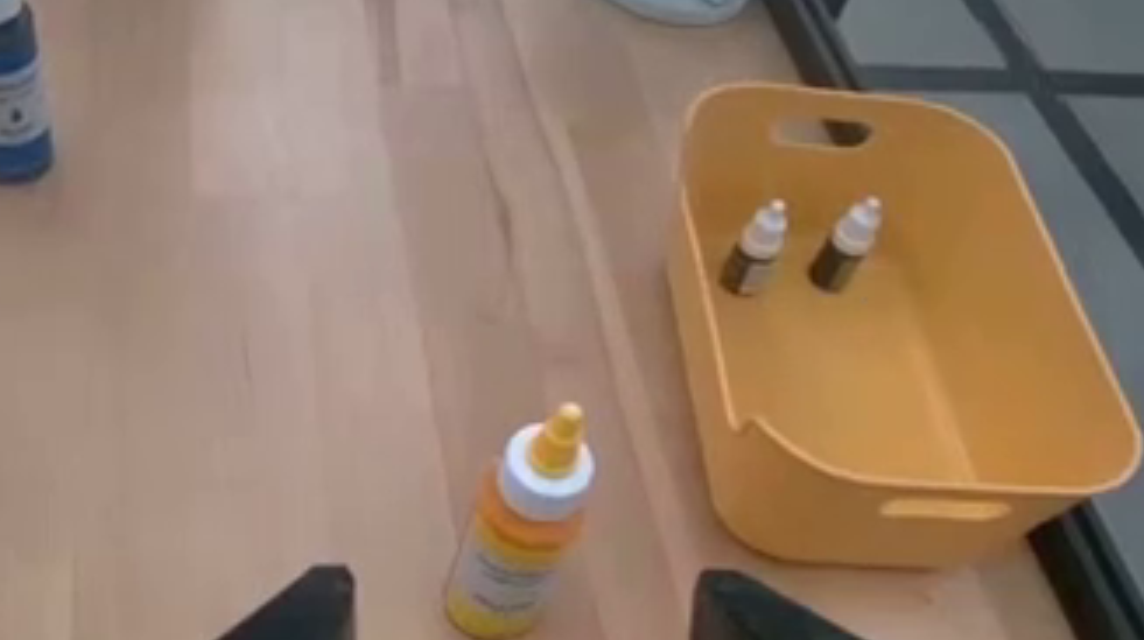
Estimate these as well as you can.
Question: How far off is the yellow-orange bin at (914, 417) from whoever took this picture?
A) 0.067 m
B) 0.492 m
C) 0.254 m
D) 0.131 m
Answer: B

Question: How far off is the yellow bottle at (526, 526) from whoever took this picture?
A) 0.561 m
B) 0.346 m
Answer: B

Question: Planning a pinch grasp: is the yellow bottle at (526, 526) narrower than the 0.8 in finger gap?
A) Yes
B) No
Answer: B

